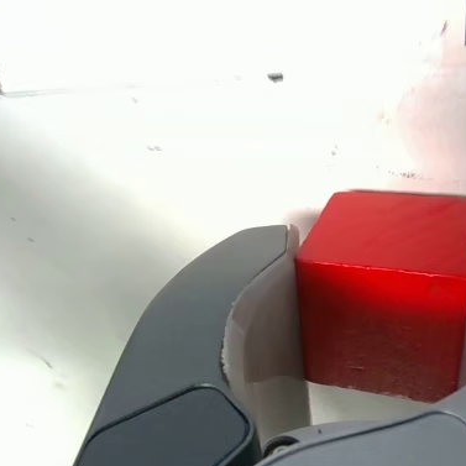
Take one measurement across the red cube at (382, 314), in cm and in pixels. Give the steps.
Actual span ≈ 5.8 cm
Edge pixels: (369, 391), (403, 192)
Apparent span = √((403 − 369)² + (391 − 192)²) = 202 px
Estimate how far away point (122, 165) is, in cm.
17.4
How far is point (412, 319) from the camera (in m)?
0.111
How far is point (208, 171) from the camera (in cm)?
16.4
